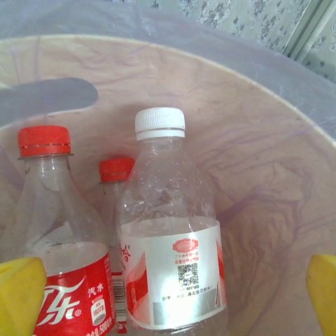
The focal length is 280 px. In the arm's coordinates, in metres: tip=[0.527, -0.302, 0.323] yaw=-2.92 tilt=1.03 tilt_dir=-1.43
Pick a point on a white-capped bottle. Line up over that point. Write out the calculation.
White-capped bottle: at (170, 231)
Spot straight below the gripper: (160, 297)
Error right in the picture ≈ 0.004 m
Error up in the picture ≈ 0.032 m
Picture right, in the arm's axes = (cos(yaw), sin(yaw)) = (cos(-2.92), sin(-2.92)) = (-0.976, -0.220)
Picture up, in the arm's axes = (-sin(yaw), cos(yaw)) = (0.220, -0.976)
Move = error right × picture right + error up × picture up = 0.004 × (-0.976, -0.220) + 0.032 × (0.220, -0.976) = (0.003, -0.032) m
Goal = tip + move = (0.527, -0.302) + (0.003, -0.032) = (0.530, -0.334) m
Length of the move = √(0.003² + (-0.032)²) = 0.032 m
Already lined up (within 0.02 m)? 0.032 ≥ 0.02, so no
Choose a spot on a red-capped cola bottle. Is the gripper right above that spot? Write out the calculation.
Red-capped cola bottle: at (58, 210)
Spot straight below the gripper: (160, 297)
Error right in the picture ≈ -0.060 m
Error up in the picture ≈ 0.044 m
Picture right, in the arm's axes = (cos(yaw), sin(yaw)) = (cos(-2.92), sin(-2.92)) = (-0.976, -0.220)
Picture up, in the arm's axes = (-sin(yaw), cos(yaw)) = (0.220, -0.976)
Move = error right × picture right + error up × picture up = -0.060 × (-0.976, -0.220) + 0.044 × (0.220, -0.976) = (0.068, -0.030) m
Goal = tip + move = (0.527, -0.302) + (0.068, -0.030) = (0.595, -0.332) m
Length of the move = √(0.068² + (-0.030)²) = 0.074 m
Lined up (within 0.02 m)? 0.074 ≥ 0.02, so no
